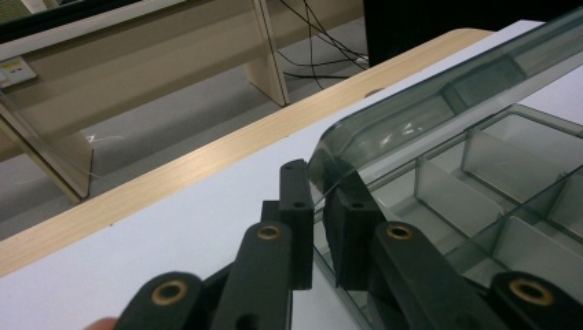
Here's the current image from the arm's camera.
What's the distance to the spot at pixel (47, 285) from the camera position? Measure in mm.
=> About 248 mm.
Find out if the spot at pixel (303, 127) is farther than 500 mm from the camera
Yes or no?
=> No.
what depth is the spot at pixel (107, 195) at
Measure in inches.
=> It's about 14.3 in away.
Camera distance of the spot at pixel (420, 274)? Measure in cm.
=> Roughly 5.6 cm from the viewpoint.
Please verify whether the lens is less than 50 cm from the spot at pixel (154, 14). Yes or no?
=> No.
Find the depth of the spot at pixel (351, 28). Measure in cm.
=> 245.4 cm, roughly.
